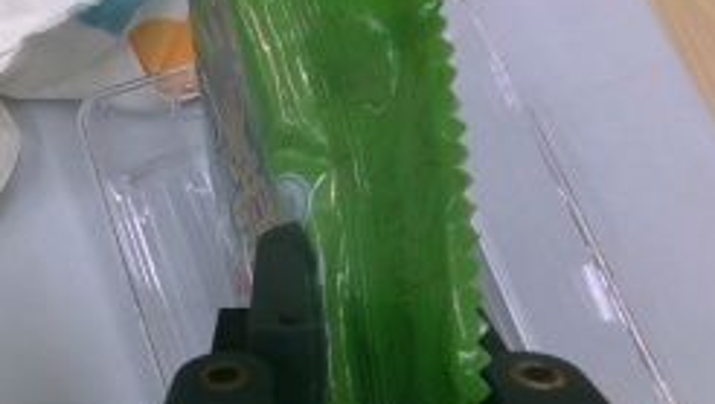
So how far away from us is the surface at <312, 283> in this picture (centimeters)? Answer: It's roughly 8.8cm from the lens.
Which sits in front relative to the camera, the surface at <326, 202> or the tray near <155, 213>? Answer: That's the surface at <326, 202>.
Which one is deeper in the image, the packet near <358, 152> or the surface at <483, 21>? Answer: Farther: the surface at <483, 21>
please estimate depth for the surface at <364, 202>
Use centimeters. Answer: Depth: 8.5cm.
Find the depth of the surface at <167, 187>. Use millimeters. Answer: Roughly 287mm.
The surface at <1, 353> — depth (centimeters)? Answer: Close to 25.4cm.
